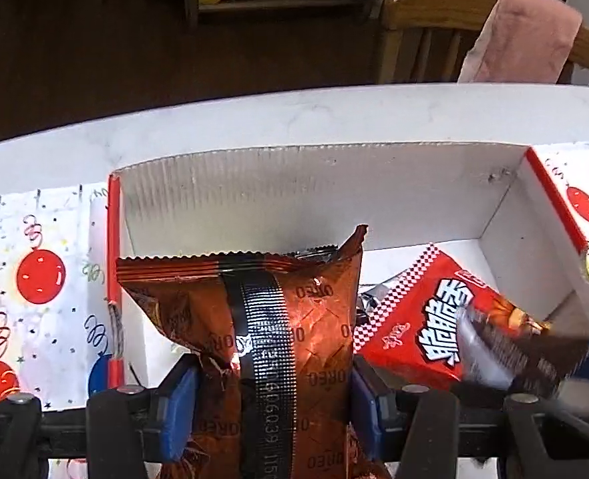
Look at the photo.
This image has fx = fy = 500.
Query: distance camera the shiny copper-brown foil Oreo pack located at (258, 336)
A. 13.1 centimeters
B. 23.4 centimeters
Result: A.
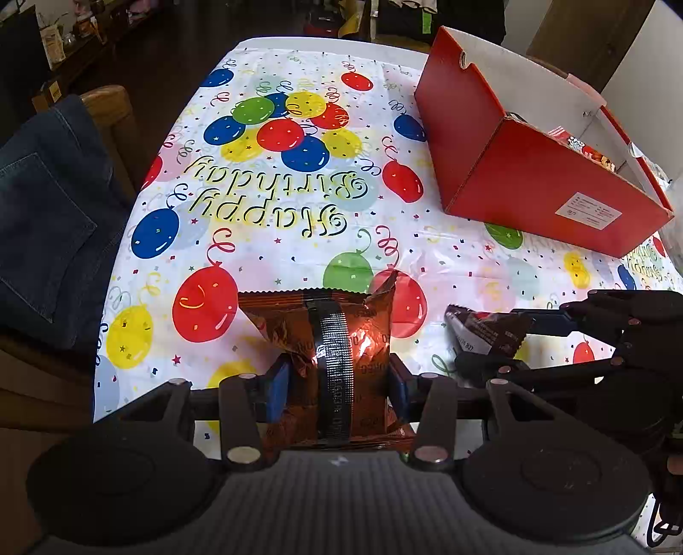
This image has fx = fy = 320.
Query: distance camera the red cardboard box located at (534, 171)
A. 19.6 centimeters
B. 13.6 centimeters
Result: A.
